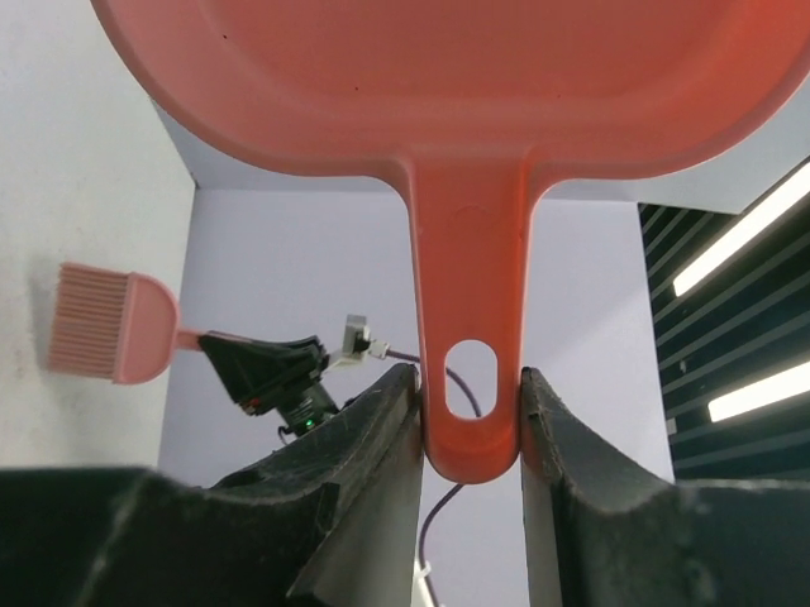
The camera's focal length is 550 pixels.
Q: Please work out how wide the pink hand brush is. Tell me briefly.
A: Around 5.8 in across.
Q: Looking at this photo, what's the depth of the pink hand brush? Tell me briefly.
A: Estimated at 22.1 in.
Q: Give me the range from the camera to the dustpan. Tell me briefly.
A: 4.9 in from the camera.
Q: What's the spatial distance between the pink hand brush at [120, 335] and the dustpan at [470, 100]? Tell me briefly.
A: Straight line: 22.9 in.
